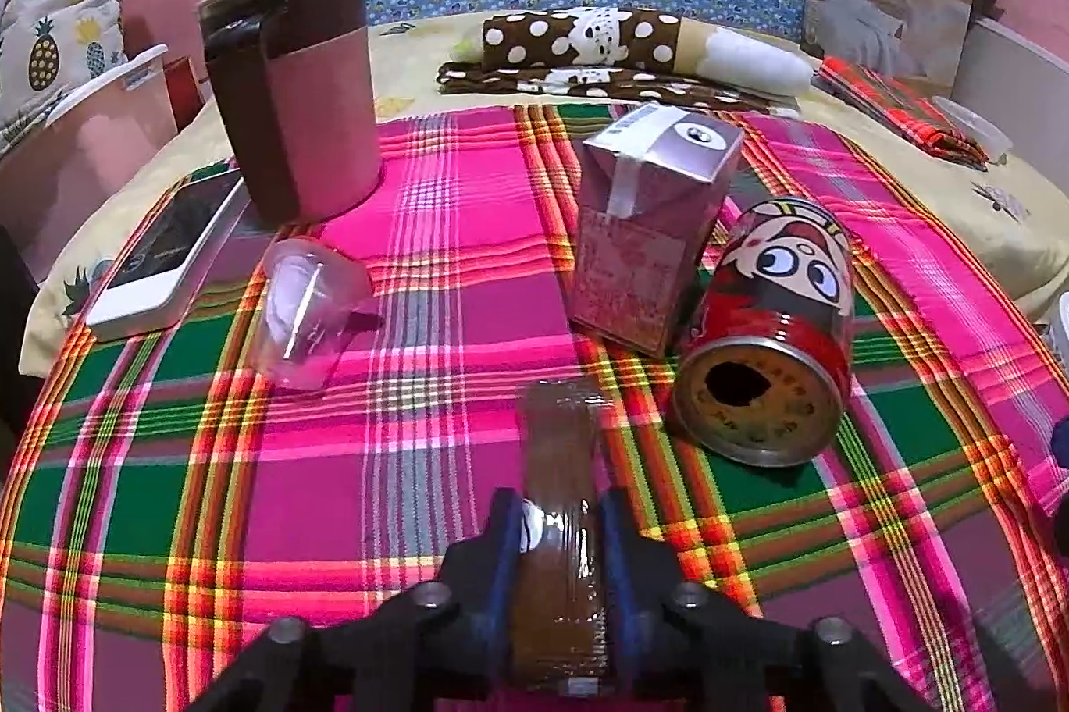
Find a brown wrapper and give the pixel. [558, 466]
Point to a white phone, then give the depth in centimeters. [170, 255], 18.7cm
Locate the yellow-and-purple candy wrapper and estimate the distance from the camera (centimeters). no yellow-and-purple candy wrapper in this image
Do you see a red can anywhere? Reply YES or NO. YES
